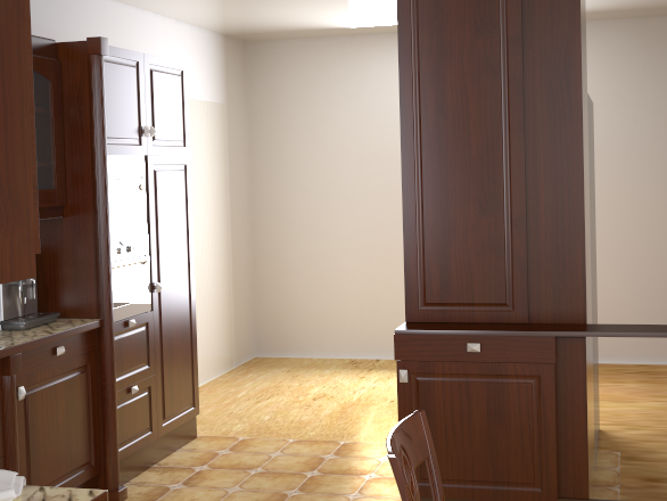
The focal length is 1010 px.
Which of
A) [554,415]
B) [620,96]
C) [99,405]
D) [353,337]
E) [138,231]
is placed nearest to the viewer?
[554,415]

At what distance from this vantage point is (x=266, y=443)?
5.38m

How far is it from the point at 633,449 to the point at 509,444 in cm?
144

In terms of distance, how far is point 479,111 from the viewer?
3974 millimetres

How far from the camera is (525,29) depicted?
391cm

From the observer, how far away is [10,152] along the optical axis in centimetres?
176

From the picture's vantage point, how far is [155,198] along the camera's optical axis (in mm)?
5038

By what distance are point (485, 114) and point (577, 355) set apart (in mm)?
1010

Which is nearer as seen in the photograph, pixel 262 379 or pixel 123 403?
pixel 123 403

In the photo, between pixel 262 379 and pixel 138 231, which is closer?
pixel 138 231

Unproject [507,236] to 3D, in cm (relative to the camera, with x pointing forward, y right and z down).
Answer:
(399, 69, -6)

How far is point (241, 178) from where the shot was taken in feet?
25.3

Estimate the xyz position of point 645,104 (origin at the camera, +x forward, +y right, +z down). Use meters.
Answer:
(6.98, 2.21, -1.03)

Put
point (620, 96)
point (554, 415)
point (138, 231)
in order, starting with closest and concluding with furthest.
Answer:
point (554, 415) < point (138, 231) < point (620, 96)

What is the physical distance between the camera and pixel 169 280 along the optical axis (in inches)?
204

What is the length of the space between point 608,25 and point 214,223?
3.13m

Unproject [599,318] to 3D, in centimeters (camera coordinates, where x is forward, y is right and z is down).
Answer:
(721, 192, 49)

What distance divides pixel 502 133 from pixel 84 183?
1.83 metres

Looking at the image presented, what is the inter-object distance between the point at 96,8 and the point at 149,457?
247 cm

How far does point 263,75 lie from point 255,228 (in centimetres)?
119

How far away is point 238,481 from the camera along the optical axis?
4752 millimetres

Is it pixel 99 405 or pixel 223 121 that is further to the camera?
pixel 223 121

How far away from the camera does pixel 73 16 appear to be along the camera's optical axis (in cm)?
538
